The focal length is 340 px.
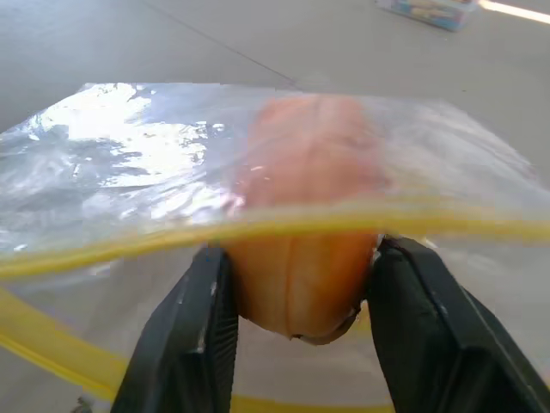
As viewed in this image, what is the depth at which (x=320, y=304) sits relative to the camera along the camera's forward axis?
73 millimetres

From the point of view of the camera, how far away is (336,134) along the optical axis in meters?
0.088

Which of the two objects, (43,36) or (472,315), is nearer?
(472,315)

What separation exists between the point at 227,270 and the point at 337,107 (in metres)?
0.060

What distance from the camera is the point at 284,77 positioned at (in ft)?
0.878

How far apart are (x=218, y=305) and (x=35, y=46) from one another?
341 millimetres

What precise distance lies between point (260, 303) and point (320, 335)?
0.051 feet

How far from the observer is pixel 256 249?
0.235 ft

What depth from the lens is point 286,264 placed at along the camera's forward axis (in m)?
0.070

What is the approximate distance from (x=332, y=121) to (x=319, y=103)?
0.036ft

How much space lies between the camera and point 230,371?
73 mm

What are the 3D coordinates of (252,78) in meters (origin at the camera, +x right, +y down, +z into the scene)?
(-0.015, -0.102, 0.265)

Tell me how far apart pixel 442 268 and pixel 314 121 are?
0.049m

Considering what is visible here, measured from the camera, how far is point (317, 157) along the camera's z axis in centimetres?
8.1

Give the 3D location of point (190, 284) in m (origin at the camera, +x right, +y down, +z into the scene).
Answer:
(-0.017, 0.016, 0.070)

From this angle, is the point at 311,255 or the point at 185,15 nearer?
the point at 311,255

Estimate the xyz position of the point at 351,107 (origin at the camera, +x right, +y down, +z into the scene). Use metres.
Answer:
(0.025, -0.031, 0.104)

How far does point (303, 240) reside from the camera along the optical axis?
0.068m

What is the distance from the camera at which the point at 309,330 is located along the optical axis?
7.6 cm

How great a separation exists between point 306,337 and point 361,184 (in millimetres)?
38

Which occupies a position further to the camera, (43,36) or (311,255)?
(43,36)
